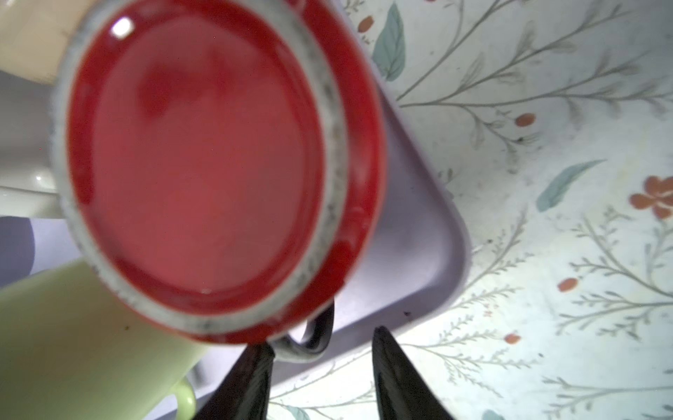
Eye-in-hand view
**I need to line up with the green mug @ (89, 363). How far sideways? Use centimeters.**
8.2cm left

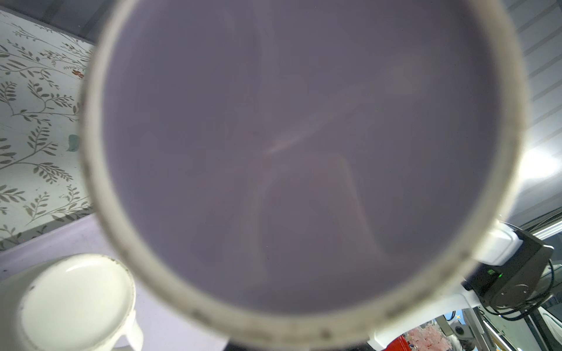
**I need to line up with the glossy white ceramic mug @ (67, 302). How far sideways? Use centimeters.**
11.7cm left

